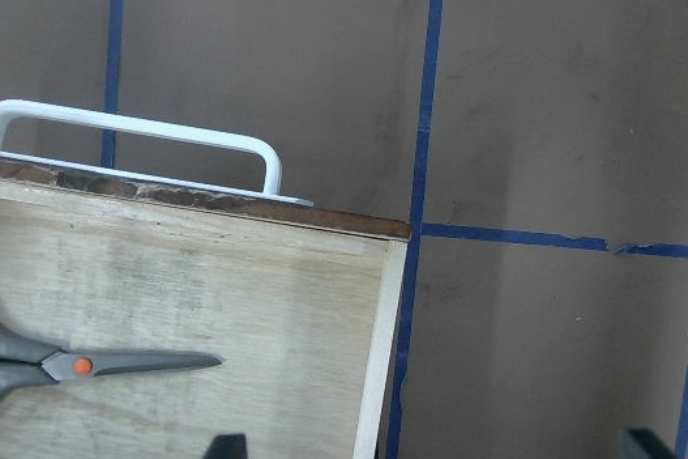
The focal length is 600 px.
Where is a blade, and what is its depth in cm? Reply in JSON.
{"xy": [64, 365], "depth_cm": 34.3}
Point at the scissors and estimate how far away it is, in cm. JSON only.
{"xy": [4, 361], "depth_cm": 34.1}
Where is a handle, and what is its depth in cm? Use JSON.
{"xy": [7, 110], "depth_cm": 32.9}
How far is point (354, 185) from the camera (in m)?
0.479
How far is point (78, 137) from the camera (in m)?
0.473
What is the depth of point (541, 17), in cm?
46.9
